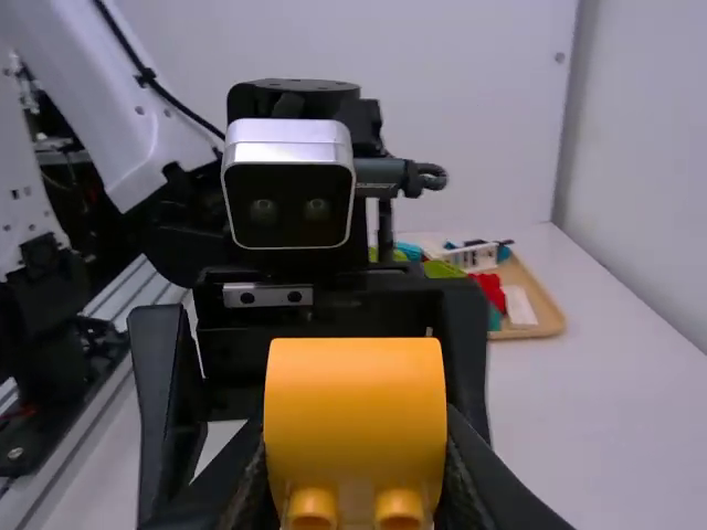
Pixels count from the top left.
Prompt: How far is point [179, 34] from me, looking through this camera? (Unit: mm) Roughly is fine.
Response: About 713 millimetres.

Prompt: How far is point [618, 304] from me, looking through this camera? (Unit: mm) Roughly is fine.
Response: About 595 millimetres.

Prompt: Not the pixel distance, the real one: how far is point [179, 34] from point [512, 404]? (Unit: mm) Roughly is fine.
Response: About 748 millimetres.

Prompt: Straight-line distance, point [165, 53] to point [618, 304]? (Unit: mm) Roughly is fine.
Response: About 811 millimetres.

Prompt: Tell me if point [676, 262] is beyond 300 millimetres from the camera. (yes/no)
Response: Yes.

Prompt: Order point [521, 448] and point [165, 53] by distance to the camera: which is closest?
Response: Point [521, 448].

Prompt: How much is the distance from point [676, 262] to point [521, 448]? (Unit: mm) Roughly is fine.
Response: About 361 millimetres.

